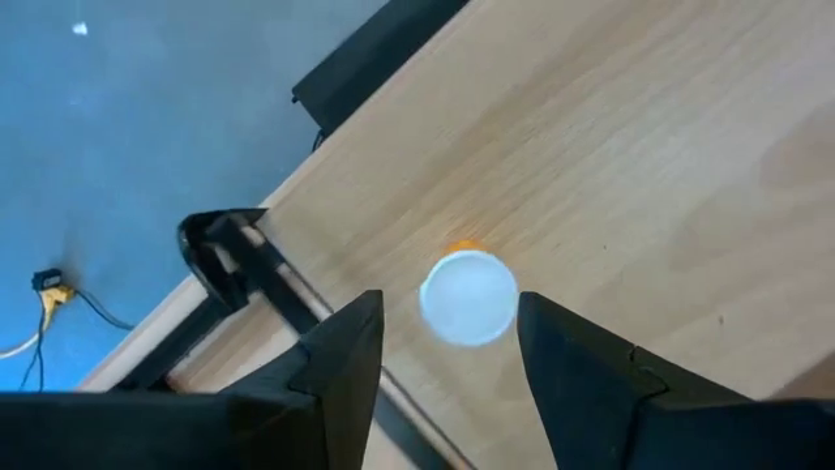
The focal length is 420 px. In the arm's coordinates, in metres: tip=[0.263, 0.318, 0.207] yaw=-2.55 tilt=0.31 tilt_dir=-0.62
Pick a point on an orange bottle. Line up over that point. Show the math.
Orange bottle: at (466, 299)
Where the gripper would land: (460, 306)
Offset right in the picture ≈ 0.002 m
Offset up in the picture ≈ 0.002 m
Picture right, in the arm's axes = (cos(yaw), sin(yaw)) = (cos(-2.55), sin(-2.55)) = (-0.830, -0.558)
Picture up, in the arm's axes = (-sin(yaw), cos(yaw)) = (0.558, -0.830)
Move = offset right × picture right + offset up × picture up = 0.002 × (-0.830, -0.558) + 0.002 × (0.558, -0.830) = (-0.001, -0.003) m
Goal = tip + move = (0.263, 0.318) + (-0.001, -0.003) = (0.262, 0.315) m
Length of the move = √((-0.001)² + (-0.003)²) = 0.003 m
Lined up to begin with (within 0.02 m)? 0.003 < 0.02, so yes
